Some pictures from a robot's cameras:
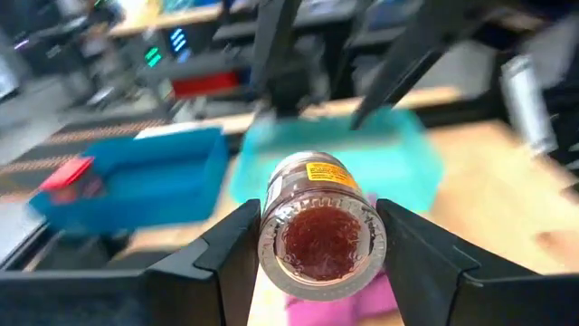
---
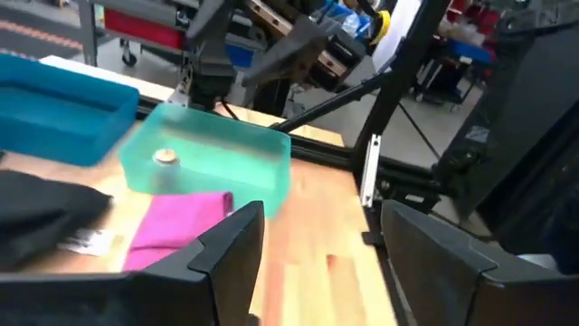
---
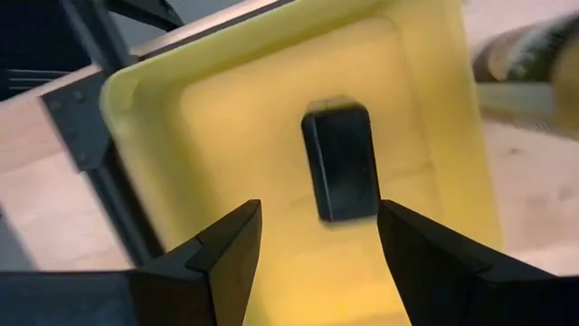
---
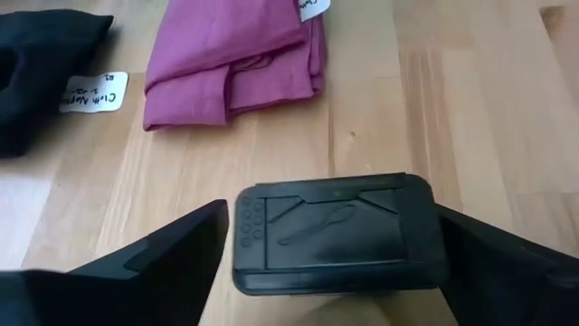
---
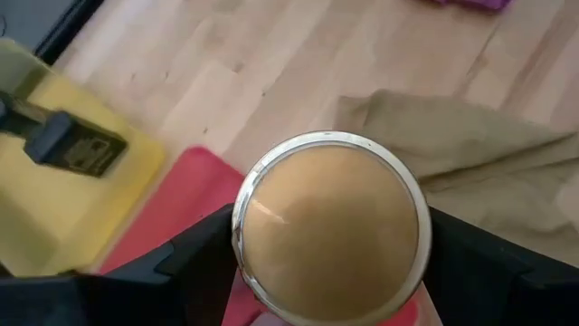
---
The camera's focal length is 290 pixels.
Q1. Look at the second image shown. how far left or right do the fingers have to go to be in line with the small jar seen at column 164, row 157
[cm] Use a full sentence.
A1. To be in line with the small jar seen at column 164, row 157, the fingertips should slide 20.0 cm to the left.

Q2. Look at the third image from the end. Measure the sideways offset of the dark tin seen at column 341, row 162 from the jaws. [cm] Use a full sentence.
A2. To be in line with the dark tin seen at column 341, row 162, the fingertips should slide 1.3 cm to the right.

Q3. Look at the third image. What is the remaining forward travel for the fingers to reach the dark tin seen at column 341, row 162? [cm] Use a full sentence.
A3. The fingertips would draw even with the dark tin seen at column 341, row 162 after a forward move of 3.2 cm.

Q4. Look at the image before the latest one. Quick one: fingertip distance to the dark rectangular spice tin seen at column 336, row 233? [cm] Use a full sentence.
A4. The separation between the fingertips and the dark rectangular spice tin seen at column 336, row 233 measures 3.1 cm.

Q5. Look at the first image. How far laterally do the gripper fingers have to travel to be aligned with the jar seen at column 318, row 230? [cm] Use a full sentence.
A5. Laterally, the jar seen at column 318, row 230 lies away from the gripper tips by 0.2 cm to the left.

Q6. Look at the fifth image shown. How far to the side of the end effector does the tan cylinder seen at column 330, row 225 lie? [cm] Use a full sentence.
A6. For the fingers to line up with the tan cylinder seen at column 330, row 225, the hand should shift 0.1 cm to the right.

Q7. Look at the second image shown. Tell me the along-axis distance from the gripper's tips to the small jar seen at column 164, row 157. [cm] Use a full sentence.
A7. The axial distance from the jaws to the small jar seen at column 164, row 157 is 31.7 cm.

